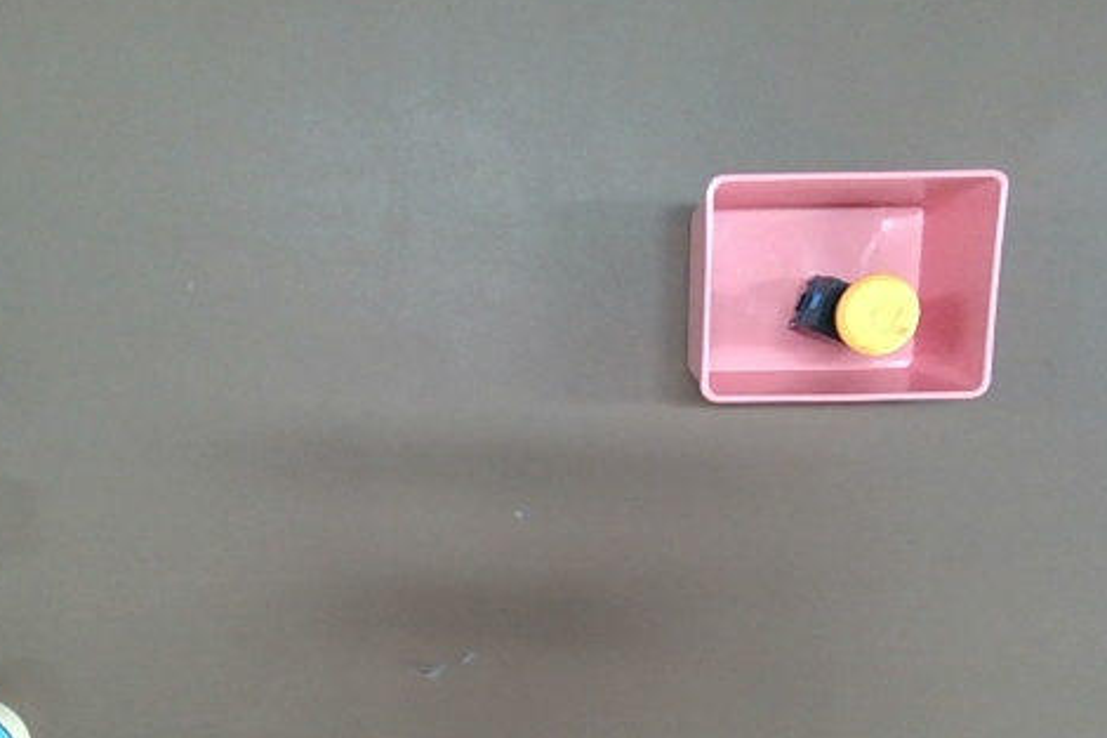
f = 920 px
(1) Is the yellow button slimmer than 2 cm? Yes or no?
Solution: no
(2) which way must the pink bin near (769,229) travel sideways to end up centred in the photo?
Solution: left
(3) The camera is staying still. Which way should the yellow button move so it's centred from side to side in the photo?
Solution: left
